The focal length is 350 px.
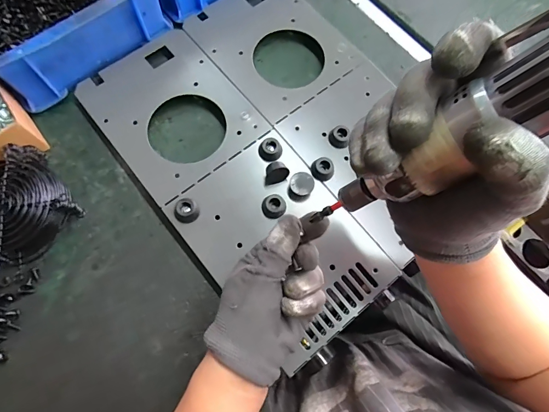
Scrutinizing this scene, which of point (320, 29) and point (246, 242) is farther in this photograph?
point (320, 29)

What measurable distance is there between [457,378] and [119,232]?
362 millimetres

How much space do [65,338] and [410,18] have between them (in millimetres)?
547

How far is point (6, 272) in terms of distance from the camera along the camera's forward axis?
0.347m

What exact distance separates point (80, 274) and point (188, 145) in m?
0.176

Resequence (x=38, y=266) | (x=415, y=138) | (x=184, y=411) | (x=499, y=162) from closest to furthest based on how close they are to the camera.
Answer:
(x=499, y=162)
(x=415, y=138)
(x=184, y=411)
(x=38, y=266)

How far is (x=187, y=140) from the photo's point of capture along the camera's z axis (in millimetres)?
405

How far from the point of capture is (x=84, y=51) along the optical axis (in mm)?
386

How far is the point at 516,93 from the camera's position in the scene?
0.146 m

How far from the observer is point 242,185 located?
0.371 meters

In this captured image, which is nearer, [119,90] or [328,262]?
[328,262]

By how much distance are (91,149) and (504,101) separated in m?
0.392

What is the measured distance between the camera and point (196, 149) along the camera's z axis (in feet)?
1.320

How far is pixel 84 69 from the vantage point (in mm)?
403

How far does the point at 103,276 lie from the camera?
353 millimetres

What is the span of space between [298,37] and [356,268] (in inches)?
11.87

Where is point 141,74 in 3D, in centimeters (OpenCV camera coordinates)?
(-15.6, -15.4, 41.1)

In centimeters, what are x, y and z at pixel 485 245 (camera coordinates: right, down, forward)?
(12.8, 2.4, 21.3)

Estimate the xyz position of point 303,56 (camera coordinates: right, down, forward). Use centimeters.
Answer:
(3.7, -19.0, 44.4)

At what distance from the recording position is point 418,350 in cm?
40.3

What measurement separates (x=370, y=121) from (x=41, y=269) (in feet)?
1.144

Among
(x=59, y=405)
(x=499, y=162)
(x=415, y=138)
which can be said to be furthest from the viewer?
(x=59, y=405)
